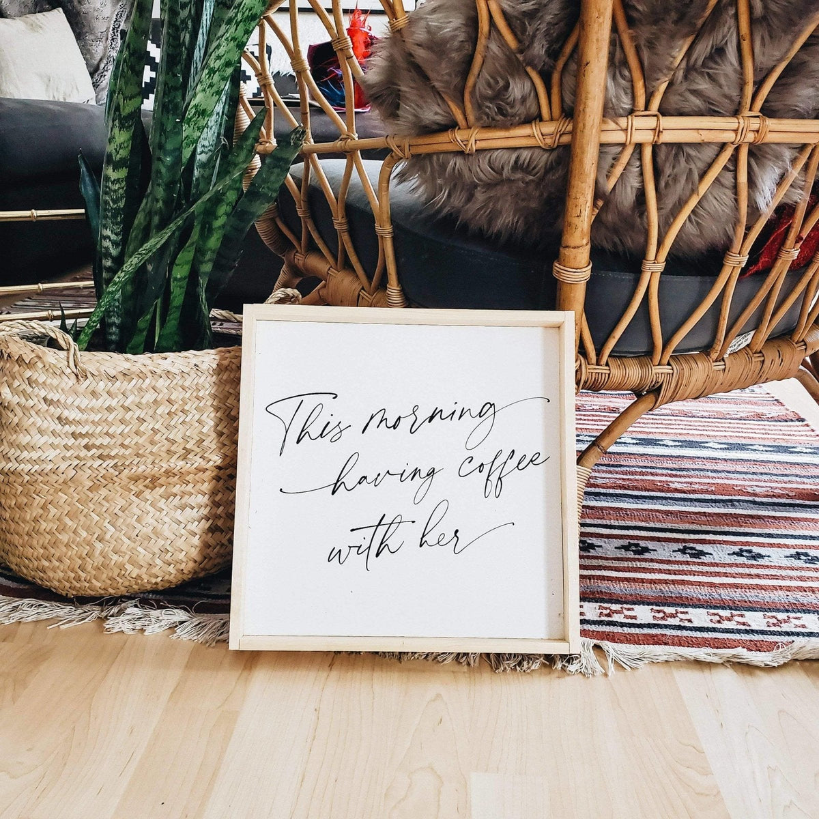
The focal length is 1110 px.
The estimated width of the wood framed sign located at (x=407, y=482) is 43 centimetres.
